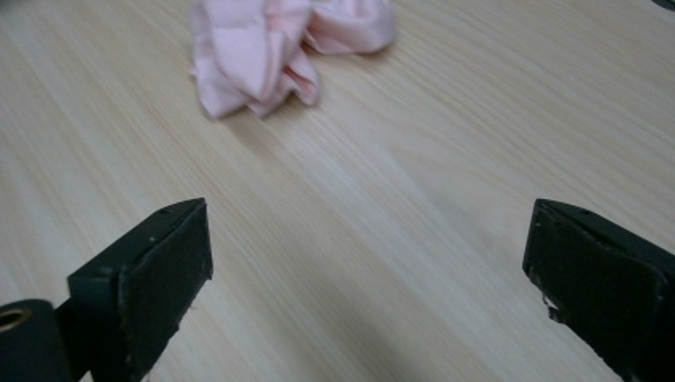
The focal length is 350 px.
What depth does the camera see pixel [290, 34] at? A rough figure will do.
23 centimeters
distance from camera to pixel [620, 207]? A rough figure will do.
20 centimeters
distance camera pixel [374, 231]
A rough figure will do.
19 centimeters
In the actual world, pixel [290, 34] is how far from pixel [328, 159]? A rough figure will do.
9 centimeters
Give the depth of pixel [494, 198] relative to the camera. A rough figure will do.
20 centimeters
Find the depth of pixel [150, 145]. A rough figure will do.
21 centimeters
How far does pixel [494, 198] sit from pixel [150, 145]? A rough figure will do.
21 centimeters
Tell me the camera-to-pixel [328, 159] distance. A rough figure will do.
21 centimeters
